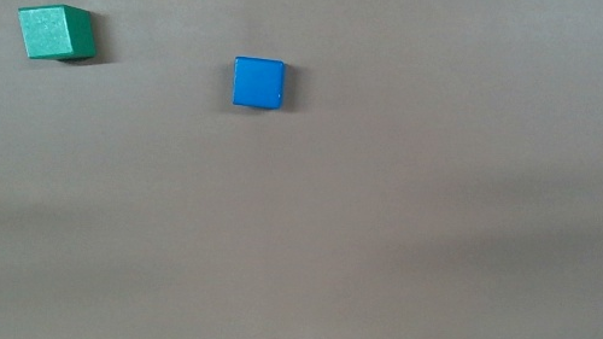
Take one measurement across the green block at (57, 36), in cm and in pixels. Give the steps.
True size ≈ 5.2 cm
Opposite edges: (57, 5), (57, 58)
Size in the image = 58 − 5 = 53 px
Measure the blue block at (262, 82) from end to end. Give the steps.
True size ≈ 5.0 cm
Opposite edges: (234, 81), (283, 84)
Size in the image = √((283 − 234)² + (84 − 81)²) = 49 px
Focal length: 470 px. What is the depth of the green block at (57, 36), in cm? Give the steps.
Depth = focal length × true size ÷ size in the image = 470 × 5.2 ÷ 53 = 46.1 cm
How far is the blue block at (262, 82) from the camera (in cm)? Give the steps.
Depth = focal length × true size ÷ size in the image = 470 × 5.0 ÷ 49 = 48.0 cm
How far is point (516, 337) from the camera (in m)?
0.609
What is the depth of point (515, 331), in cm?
60.7
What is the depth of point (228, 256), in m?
0.581
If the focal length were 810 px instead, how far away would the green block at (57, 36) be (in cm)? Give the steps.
Depth = focal length × true size ÷ size in the image = 810 × 5.2 ÷ 53 = 79.5 cm
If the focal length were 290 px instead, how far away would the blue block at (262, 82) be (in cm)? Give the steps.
Depth = focal length × true size ÷ size in the image = 290 × 5.0 ÷ 49 = 29.6 cm
